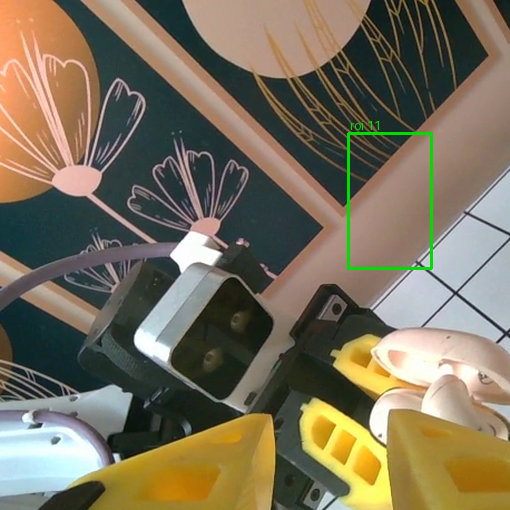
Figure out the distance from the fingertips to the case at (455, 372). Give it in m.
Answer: 0.064 meters
